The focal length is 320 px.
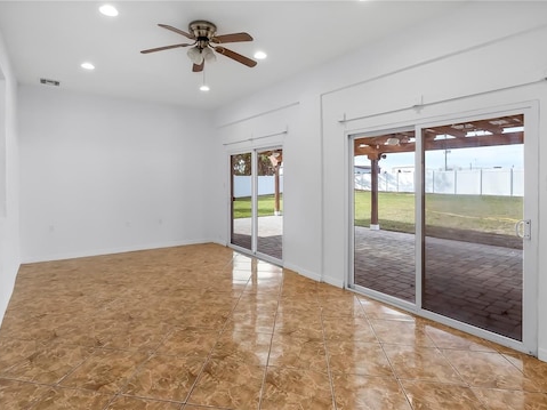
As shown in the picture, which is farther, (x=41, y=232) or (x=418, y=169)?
(x=41, y=232)

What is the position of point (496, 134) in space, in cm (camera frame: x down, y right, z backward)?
(-66, 205, -324)

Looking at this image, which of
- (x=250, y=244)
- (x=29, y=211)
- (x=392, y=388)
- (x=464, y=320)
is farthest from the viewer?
(x=250, y=244)

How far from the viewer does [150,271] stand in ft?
16.6

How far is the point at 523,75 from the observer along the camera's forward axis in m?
2.93

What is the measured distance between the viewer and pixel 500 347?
304cm

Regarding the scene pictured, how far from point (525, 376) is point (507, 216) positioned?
1324 millimetres

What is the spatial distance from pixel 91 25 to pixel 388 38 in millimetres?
3313

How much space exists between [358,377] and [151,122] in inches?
239

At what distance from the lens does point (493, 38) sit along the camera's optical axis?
3.08 meters

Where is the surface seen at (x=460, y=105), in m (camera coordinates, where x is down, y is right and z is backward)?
(-0.96, 1.78, -3.32)

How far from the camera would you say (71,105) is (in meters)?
5.66

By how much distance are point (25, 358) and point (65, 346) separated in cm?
29

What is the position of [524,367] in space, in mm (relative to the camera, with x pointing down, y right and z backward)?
(1267, 1940, -2744)

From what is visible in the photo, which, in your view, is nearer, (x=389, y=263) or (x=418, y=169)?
(x=418, y=169)

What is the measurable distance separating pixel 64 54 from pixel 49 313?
3254 mm

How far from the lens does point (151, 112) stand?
21.7 feet

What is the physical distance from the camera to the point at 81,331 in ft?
9.69

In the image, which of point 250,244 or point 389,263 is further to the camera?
point 250,244

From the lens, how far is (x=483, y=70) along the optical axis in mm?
3154

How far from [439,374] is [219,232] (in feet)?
17.7

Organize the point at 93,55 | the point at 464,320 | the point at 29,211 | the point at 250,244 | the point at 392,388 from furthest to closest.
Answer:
the point at 250,244, the point at 29,211, the point at 93,55, the point at 464,320, the point at 392,388

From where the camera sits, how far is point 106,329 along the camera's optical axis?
3.02 metres
